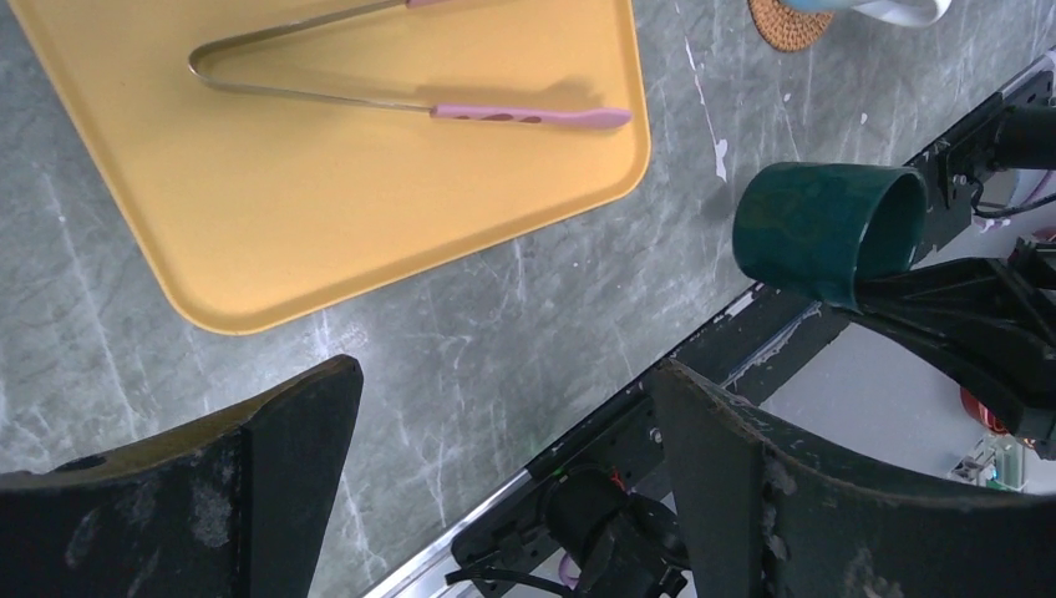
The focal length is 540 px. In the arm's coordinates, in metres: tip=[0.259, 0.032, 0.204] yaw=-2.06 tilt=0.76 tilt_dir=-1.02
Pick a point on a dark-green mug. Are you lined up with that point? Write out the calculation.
Dark-green mug: at (829, 217)
Where the gripper would land, going straight down: (375, 256)
Error right in the image ~ 0.238 m
Error up in the image ~ 0.027 m
Image right, in the arm's axes = (cos(yaw), sin(yaw)) = (cos(-2.06), sin(-2.06)) = (-0.470, -0.883)
Image up, in the arm's axes = (-sin(yaw), cos(yaw)) = (0.883, -0.470)
Move = error right * image right + error up * image up = 0.238 * (-0.470, -0.883) + 0.027 * (0.883, -0.470) = (-0.088, -0.223) m
Goal = tip + move = (0.259, 0.032) + (-0.088, -0.223) = (0.171, -0.191) m
Distance to move = sqrt((-0.088)**2 + (-0.223)**2) = 0.240 m
Lined up (within 0.02 m)? 0.240 >= 0.02, so no
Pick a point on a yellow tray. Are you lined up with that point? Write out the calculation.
Yellow tray: at (295, 199)
Where the gripper would land, going straight down: (375, 256)
Error right in the image ~ -0.041 m
Error up in the image ~ 0.034 m
Image right, in the arm's axes = (cos(yaw), sin(yaw)) = (cos(-2.06), sin(-2.06)) = (-0.470, -0.883)
Image up, in the arm's axes = (-sin(yaw), cos(yaw)) = (0.883, -0.470)
Move = error right * image right + error up * image up = -0.041 * (-0.470, -0.883) + 0.034 * (0.883, -0.470) = (0.049, 0.020) m
Goal = tip + move = (0.259, 0.032) + (0.049, 0.020) = (0.308, 0.052) m
Distance to move = sqrt(0.049**2 + 0.020**2) = 0.053 m
Lined up (within 0.02 m)? 0.053 >= 0.02, so no
